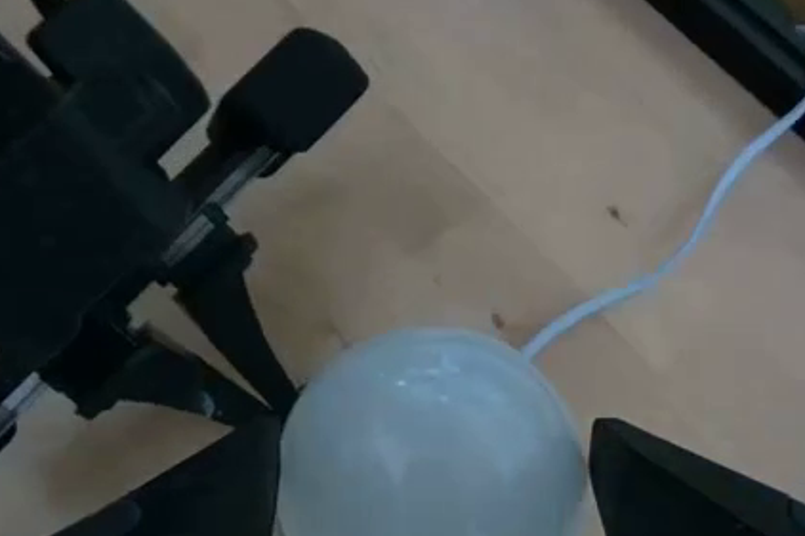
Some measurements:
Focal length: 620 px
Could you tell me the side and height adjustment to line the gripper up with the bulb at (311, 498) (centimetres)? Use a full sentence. Before approaching the bulb at (311, 498), the arm must first move 2.2 cm left and 1.5 cm down.
